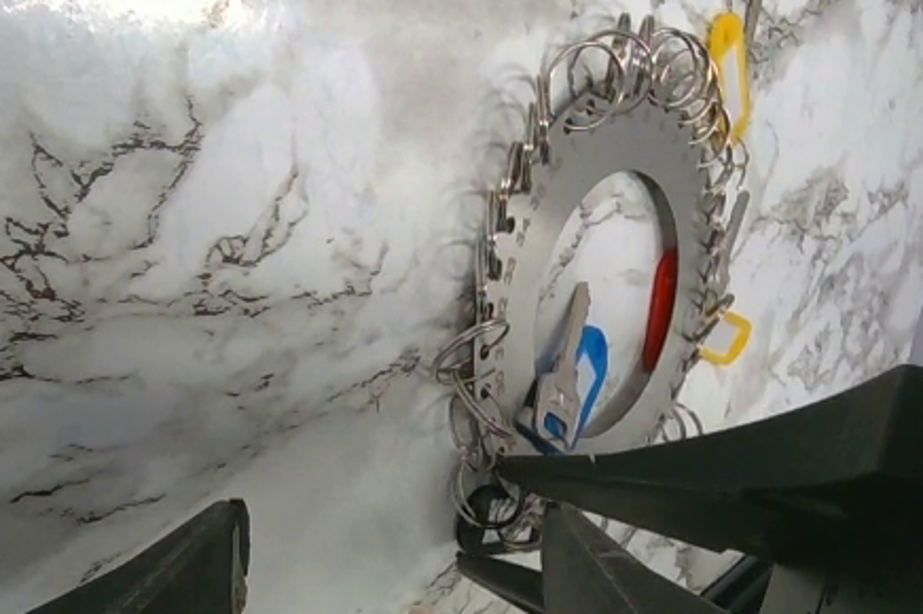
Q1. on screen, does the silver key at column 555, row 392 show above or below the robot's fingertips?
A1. Above

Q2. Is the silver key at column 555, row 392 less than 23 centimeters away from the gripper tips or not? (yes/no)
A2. Yes

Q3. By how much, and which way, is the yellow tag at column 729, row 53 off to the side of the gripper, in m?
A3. Right by 0.113 meters

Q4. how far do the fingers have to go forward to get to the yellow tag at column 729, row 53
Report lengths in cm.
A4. 20.1 centimeters

